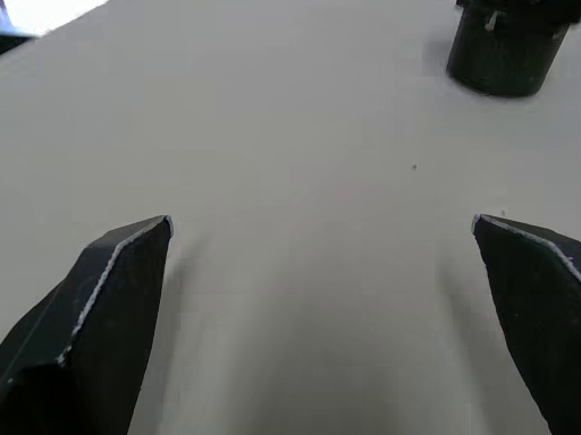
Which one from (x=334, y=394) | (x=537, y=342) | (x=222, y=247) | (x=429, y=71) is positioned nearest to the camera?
(x=537, y=342)

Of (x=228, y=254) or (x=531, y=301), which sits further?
(x=228, y=254)

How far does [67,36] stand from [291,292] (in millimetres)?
208

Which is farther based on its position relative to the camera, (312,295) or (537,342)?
(312,295)

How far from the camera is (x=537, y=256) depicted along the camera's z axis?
0.078 meters

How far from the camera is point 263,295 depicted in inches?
4.76

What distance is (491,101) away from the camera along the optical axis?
20.1cm

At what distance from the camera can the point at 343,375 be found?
0.105 metres

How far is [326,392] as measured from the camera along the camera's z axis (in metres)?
0.102

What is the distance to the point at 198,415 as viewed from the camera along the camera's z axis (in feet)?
0.320

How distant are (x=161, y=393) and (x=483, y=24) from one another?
0.653 ft

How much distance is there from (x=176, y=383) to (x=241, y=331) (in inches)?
0.75

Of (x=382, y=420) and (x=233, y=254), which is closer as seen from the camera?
(x=382, y=420)

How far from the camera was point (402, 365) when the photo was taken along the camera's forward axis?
4.21 inches

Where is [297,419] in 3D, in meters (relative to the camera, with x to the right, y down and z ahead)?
(0.002, 0.043, 0.098)

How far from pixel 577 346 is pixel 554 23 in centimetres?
17.5

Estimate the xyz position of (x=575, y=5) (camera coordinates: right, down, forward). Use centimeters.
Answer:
(11.9, -8.9, 18.4)

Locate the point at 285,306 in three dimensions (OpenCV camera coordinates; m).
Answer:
(-0.001, 0.023, 0.118)

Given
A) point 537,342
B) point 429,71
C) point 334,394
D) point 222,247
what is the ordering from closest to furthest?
point 537,342, point 334,394, point 222,247, point 429,71

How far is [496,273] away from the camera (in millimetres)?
94

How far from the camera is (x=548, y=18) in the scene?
18.9 cm
